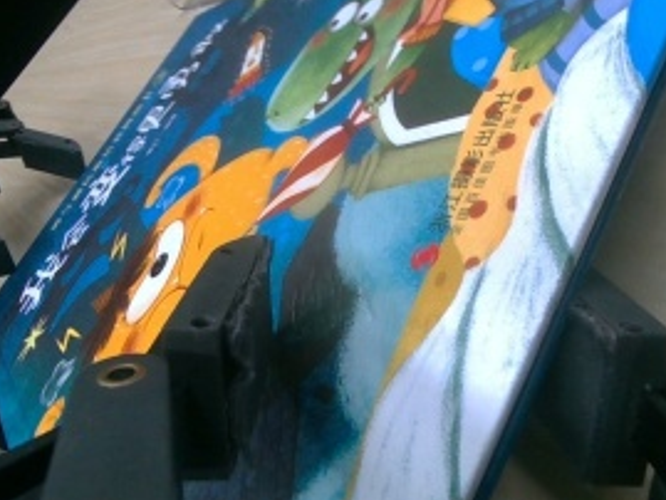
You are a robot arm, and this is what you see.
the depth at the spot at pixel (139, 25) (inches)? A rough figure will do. 16 in
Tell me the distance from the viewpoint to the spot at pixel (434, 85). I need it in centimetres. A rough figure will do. 11 cm
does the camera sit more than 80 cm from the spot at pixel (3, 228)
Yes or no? no
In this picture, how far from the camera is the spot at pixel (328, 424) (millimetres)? 83 mm
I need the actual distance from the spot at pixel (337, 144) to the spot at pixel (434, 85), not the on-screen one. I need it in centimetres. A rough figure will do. 3 cm
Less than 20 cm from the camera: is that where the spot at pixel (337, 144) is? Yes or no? yes
